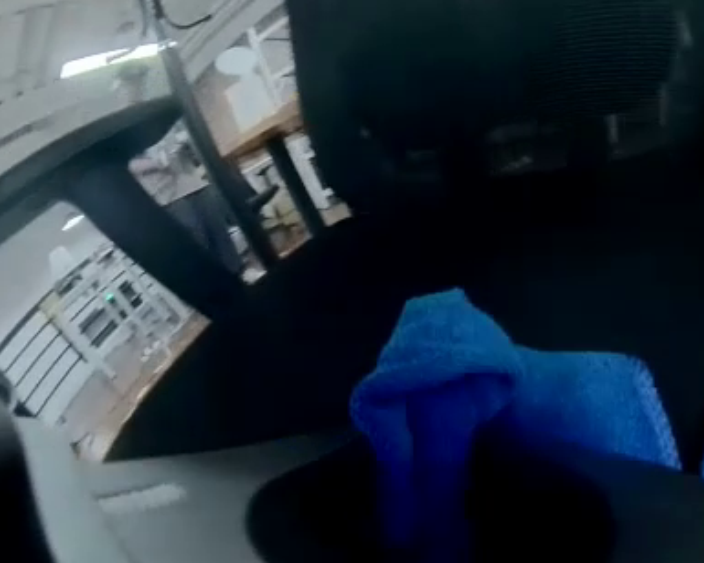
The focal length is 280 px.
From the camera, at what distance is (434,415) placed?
7.8 cm

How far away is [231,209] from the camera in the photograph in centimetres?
60.1

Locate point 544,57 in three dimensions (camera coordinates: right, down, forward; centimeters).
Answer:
(14.0, -18.7, 14.9)

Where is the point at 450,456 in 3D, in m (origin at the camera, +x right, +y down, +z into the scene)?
(0.028, 0.055, 0.074)

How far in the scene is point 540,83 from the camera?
6.52 inches

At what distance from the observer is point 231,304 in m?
0.306

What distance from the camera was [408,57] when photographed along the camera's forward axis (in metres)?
0.202

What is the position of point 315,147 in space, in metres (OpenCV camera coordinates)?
(-0.049, -0.158, 0.321)

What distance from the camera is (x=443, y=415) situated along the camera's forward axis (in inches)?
3.02

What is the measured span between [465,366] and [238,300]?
0.288 meters

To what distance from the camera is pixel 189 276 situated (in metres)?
0.271

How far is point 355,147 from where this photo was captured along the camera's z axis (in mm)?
298

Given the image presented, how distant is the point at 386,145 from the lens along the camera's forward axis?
279mm

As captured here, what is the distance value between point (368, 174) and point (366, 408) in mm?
288
